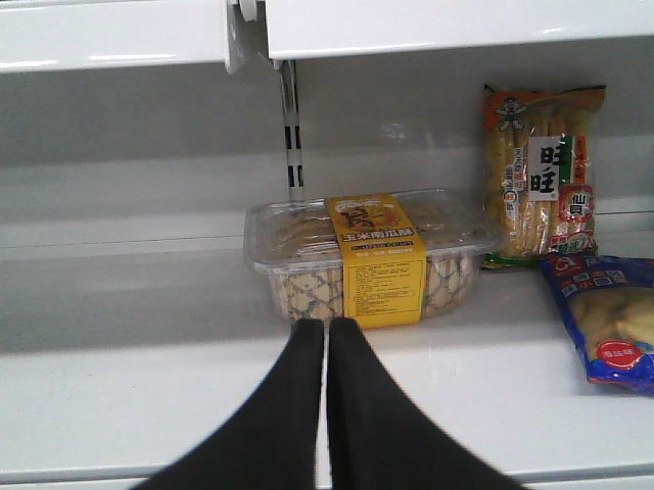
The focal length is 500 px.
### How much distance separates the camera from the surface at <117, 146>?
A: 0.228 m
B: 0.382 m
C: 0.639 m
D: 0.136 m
C

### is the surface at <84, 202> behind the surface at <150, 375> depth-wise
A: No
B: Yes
B

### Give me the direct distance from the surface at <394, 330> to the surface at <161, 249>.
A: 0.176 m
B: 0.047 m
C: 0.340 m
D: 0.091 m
C

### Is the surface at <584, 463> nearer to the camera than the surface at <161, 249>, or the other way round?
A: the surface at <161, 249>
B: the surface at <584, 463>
B

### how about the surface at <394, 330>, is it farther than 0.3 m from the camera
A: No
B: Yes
B

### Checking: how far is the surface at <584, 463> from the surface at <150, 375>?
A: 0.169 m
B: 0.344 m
B

